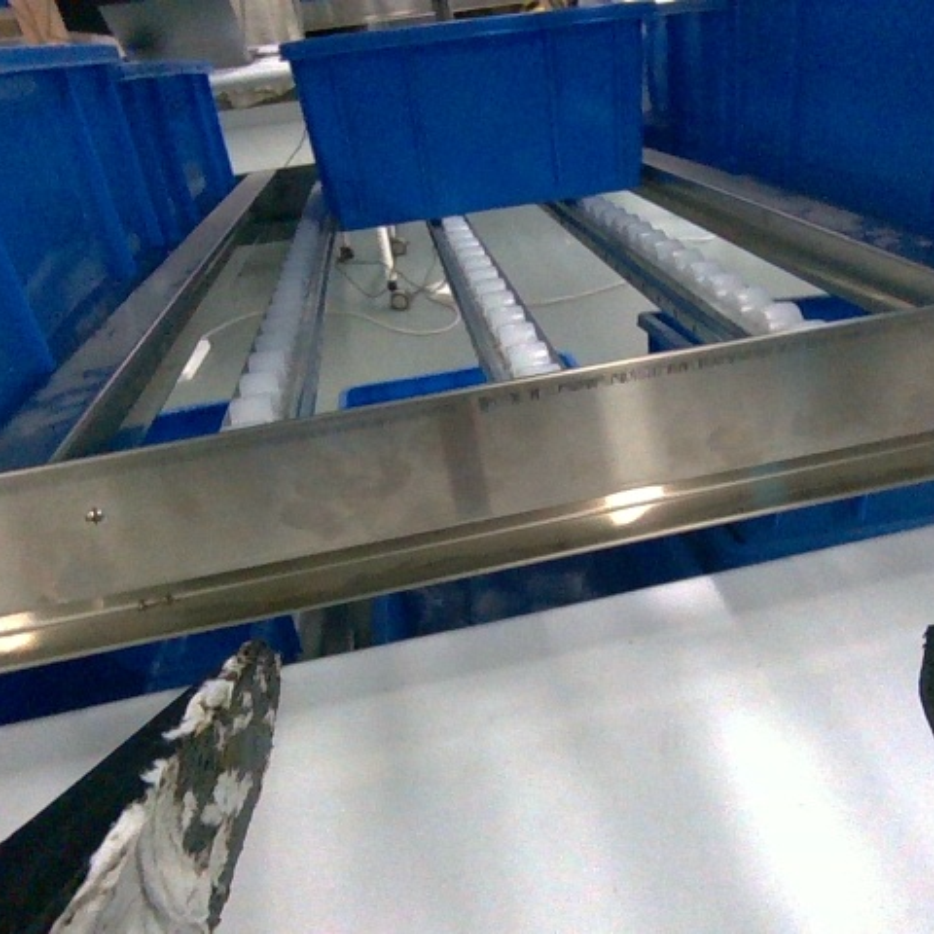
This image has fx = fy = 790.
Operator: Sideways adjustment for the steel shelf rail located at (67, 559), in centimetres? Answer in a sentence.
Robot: Relative to the jaws, the side-to-side position of the steel shelf rail located at (67, 559) is 20.4 centimetres left.
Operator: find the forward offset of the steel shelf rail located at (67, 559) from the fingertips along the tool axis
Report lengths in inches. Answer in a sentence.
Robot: In the gripper's forward direction, the gap from the tips to the steel shelf rail located at (67, 559) measures 7.5 inches.
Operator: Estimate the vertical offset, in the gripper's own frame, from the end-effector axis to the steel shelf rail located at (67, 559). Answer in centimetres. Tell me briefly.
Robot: The gripper should go 12.4 centimetres down.
